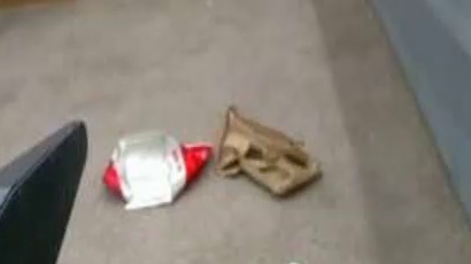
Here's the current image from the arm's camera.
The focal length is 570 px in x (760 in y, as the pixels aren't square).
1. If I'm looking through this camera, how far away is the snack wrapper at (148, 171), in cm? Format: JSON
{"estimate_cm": 81.2}
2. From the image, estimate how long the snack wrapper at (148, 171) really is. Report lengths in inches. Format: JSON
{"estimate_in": 4.6}
